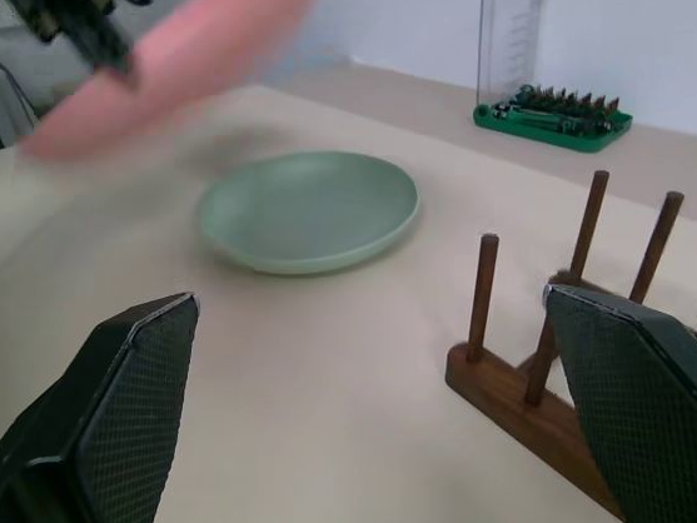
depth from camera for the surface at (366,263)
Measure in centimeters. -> 37.8
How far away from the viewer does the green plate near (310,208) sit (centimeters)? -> 44.8
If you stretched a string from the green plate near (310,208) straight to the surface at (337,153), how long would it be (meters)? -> 0.072
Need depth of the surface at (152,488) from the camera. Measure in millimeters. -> 72
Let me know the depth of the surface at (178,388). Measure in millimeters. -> 86
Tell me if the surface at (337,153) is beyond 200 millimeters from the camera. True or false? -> true
